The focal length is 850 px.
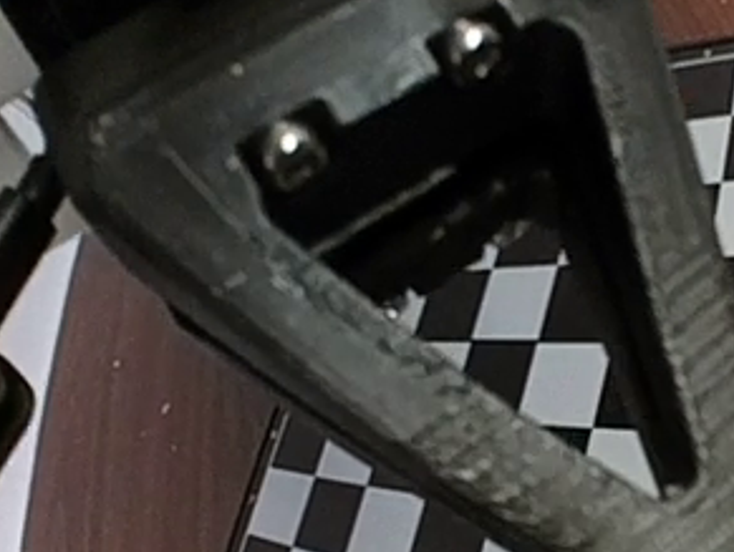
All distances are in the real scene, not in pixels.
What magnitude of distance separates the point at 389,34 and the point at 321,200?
18mm

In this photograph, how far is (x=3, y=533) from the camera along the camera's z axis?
0.566m

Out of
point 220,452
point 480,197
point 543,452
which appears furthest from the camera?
point 220,452

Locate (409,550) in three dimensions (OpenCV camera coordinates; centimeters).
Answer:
(1.3, 10.1, 30.1)

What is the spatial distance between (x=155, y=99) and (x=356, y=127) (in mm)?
19

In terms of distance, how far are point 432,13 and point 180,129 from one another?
0.027 metres

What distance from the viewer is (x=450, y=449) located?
7.2cm

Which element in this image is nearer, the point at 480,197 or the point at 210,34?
the point at 210,34

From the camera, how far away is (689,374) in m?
0.074

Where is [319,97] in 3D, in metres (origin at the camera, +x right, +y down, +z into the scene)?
(-0.005, -0.017, 0.079)

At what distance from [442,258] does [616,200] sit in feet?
0.098

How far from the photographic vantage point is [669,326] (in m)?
0.076

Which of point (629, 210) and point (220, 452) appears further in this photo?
point (220, 452)

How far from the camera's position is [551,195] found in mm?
107

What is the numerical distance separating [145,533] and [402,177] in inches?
16.04

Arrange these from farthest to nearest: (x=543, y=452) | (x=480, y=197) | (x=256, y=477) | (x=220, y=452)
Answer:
1. (x=220, y=452)
2. (x=256, y=477)
3. (x=480, y=197)
4. (x=543, y=452)

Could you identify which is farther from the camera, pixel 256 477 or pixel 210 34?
pixel 256 477

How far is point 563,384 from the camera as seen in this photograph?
0.956 feet

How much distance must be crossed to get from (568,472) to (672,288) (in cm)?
2.0

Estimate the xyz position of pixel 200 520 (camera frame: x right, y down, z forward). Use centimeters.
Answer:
(-8.8, 12.3, 41.9)

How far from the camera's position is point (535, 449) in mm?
72

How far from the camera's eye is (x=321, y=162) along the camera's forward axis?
8.1cm

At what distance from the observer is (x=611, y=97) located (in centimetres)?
8.0
